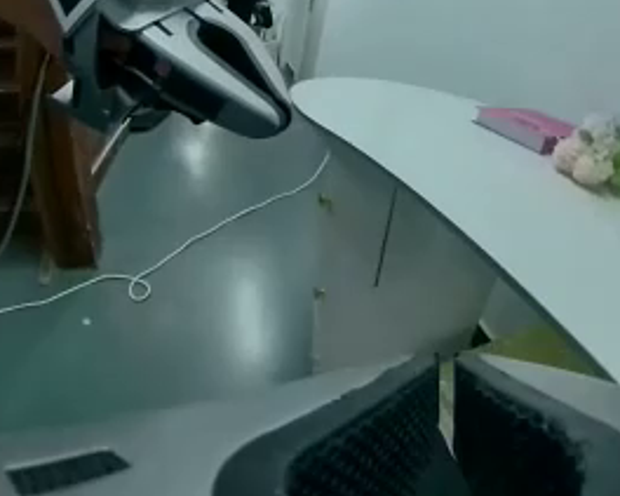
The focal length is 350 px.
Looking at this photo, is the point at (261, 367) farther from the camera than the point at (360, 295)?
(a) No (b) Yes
(b)
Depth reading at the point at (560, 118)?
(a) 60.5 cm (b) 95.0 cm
(a)
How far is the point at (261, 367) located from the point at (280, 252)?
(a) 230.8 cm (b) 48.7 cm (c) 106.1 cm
(b)
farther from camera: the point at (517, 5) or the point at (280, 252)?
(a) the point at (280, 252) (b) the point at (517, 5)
(a)
